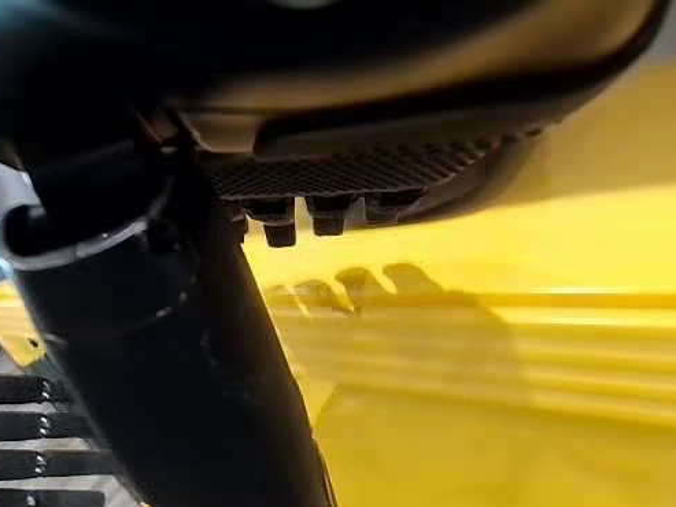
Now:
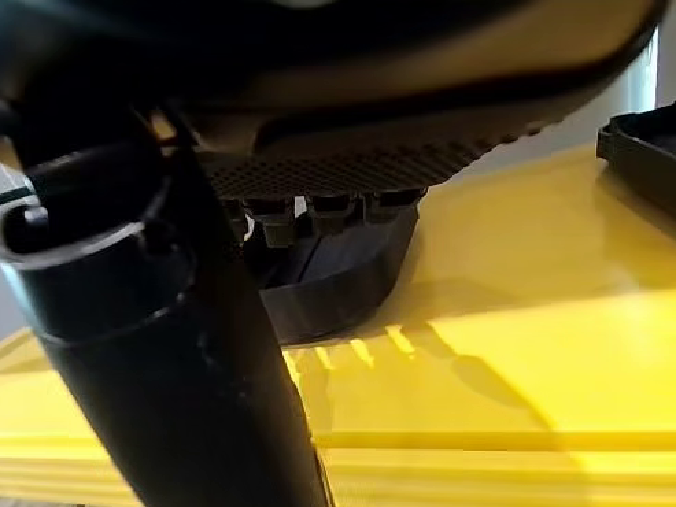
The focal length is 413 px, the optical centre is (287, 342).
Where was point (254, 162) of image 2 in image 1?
on the gripper
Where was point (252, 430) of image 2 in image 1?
on the gripper
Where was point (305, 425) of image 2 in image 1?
on the gripper
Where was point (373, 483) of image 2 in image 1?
[476, 328]
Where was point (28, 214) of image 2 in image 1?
on the gripper
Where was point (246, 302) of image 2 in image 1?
on the gripper
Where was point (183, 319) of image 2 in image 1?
on the gripper
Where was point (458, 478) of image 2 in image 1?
[578, 323]
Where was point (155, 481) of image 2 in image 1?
on the gripper
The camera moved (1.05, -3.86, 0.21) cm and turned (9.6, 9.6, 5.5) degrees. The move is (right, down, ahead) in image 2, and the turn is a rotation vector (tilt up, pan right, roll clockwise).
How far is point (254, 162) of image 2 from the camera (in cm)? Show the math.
Match in image 1: it moves with the camera, so can't triangulate
Depth ≈ 6.8 cm
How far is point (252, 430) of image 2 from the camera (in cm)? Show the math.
Match in image 1: it moves with the camera, so can't triangulate
Depth ≈ 6.4 cm
